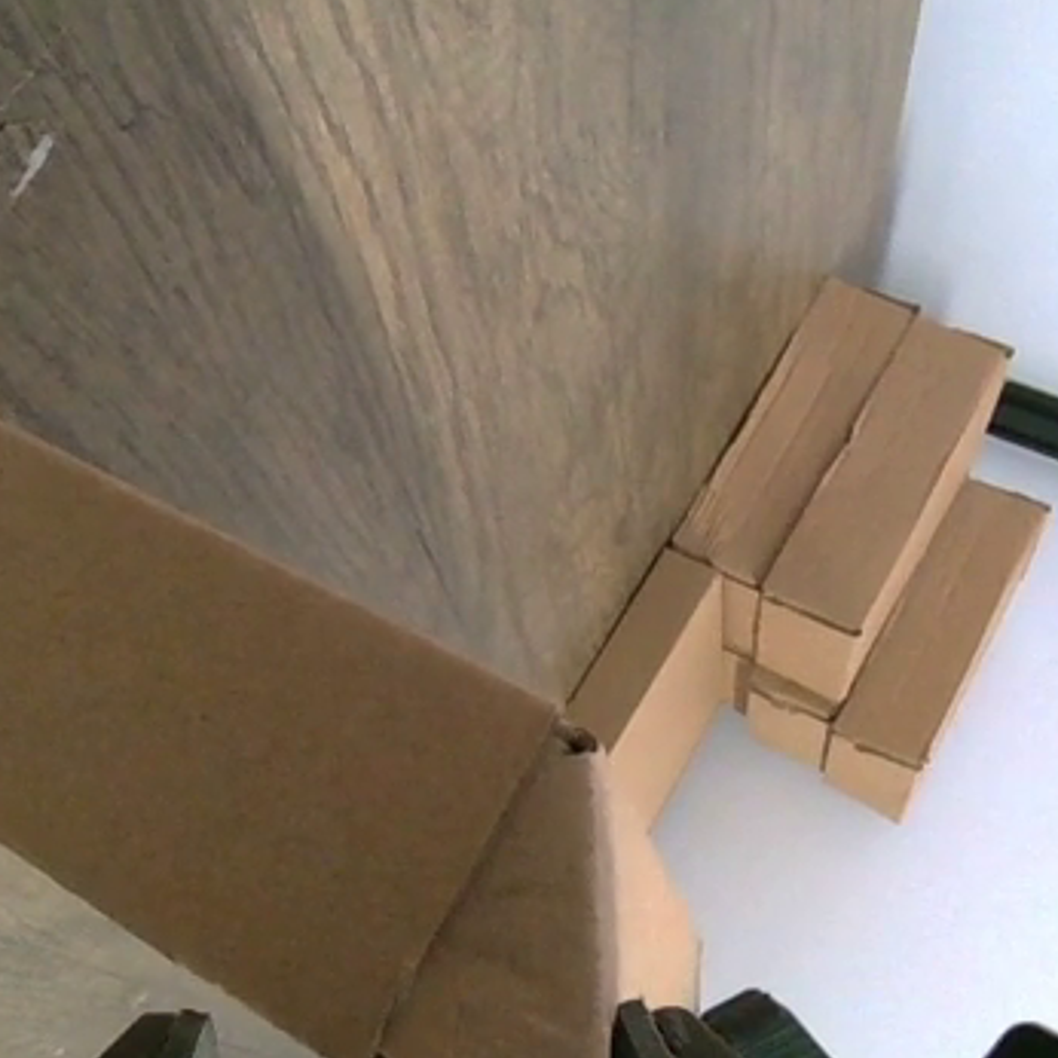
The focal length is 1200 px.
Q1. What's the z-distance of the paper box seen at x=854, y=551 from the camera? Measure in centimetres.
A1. 59.5 cm

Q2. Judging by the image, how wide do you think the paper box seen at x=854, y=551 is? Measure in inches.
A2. 2.3 in

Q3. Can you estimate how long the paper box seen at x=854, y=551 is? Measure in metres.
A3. 0.201 m

